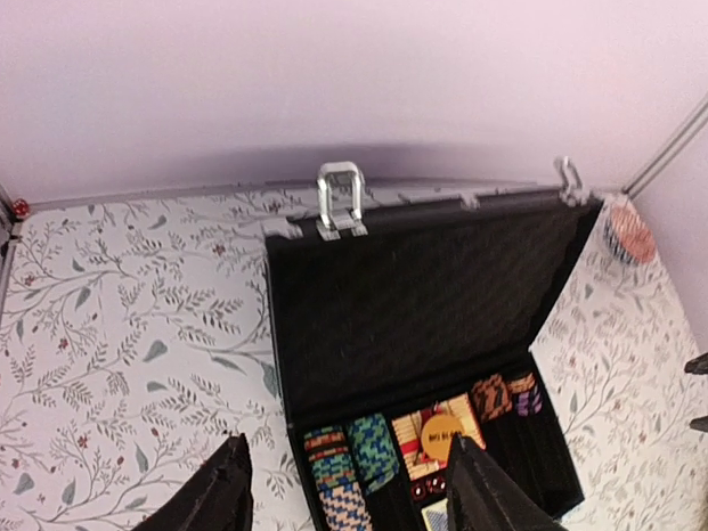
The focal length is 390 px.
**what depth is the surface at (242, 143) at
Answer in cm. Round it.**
45cm

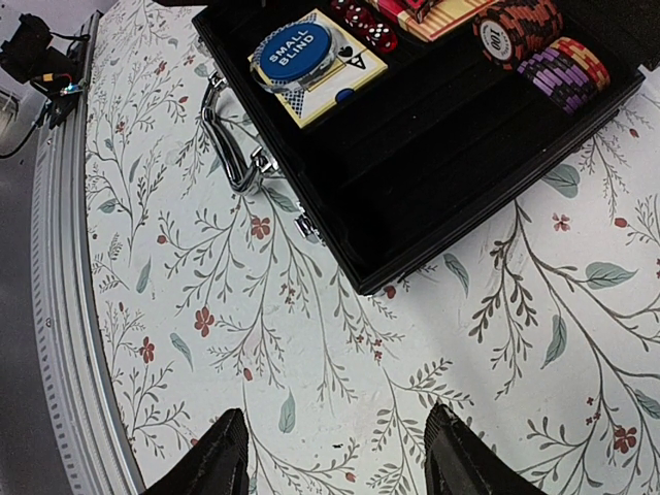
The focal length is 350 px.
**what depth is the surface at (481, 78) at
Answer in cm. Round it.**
18cm

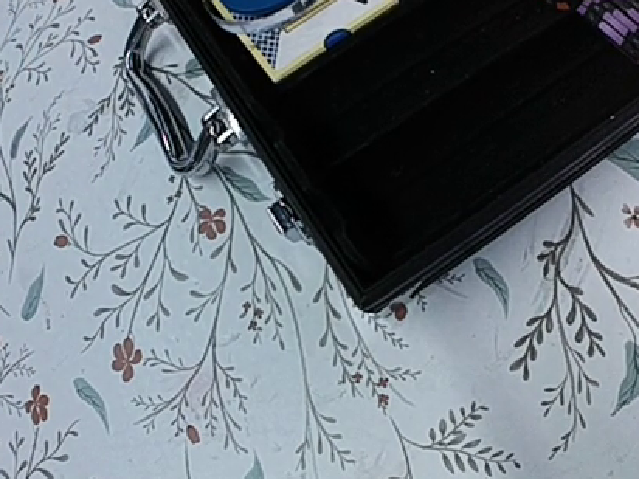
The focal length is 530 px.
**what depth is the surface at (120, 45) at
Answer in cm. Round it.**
29cm

